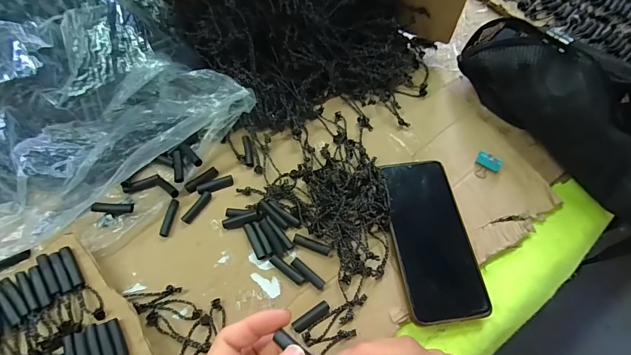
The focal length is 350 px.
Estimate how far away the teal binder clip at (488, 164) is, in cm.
39.3
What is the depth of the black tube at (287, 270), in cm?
33.0
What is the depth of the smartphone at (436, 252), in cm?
34.9
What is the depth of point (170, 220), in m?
0.345
